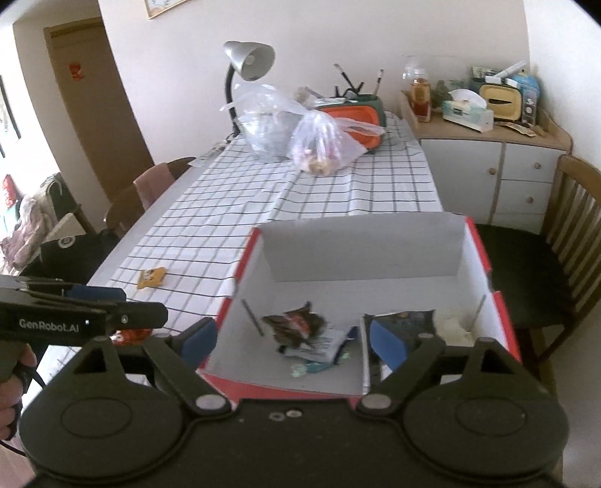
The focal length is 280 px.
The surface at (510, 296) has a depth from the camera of 62.2 cm.
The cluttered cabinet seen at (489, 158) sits 69.6 cm from the camera.
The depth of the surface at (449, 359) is 7.4 cm.
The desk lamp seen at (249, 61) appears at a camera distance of 71.0 cm.
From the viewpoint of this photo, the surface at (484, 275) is 23.9 cm away.
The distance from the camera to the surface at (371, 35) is 79.7 cm.
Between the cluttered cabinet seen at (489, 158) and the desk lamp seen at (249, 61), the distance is 78.5 cm.
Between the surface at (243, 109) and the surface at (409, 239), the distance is 68.2 cm.
